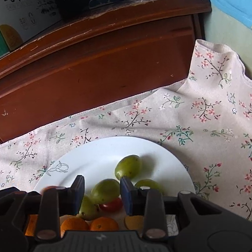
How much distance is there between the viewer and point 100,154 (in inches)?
9.85

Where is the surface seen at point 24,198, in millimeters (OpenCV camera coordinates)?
(-49, 36, 76)

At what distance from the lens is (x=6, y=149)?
325 millimetres

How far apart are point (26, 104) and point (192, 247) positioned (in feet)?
1.093

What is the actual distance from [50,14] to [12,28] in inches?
7.51

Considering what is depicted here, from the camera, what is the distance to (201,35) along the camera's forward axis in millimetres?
272

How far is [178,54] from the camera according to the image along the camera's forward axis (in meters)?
0.288

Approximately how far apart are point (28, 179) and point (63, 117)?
5.30 inches

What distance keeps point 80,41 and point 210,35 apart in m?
0.211

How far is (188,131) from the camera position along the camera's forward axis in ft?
0.803

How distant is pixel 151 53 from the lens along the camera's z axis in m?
0.281

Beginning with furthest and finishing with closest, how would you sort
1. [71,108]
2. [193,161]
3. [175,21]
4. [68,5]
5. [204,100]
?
[68,5], [71,108], [204,100], [175,21], [193,161]

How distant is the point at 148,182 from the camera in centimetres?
18.0

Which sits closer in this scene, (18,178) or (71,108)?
(18,178)

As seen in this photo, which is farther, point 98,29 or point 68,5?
point 68,5

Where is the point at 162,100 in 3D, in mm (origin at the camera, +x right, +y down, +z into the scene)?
(62, -44, 306)

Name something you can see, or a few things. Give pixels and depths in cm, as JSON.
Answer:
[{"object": "green oval fruit", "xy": [105, 191], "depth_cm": 16.6}, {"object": "small red tomato", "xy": [110, 205], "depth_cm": 17.6}]

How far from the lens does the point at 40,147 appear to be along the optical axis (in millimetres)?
301
